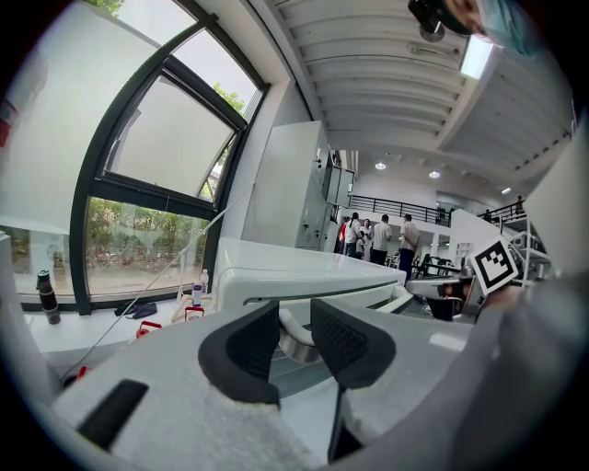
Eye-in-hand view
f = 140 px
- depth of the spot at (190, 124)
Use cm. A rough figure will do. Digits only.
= 71
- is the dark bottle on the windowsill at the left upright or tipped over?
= upright
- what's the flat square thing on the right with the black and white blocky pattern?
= a fiducial marker tag
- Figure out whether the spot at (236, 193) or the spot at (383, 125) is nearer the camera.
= spot at (236, 193)
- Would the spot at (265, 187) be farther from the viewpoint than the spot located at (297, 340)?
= Yes
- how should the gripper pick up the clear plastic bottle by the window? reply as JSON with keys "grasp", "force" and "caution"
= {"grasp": "around the body from the side, keeping it upright", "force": "light", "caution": "thin plastic can crush if squeezed hard"}
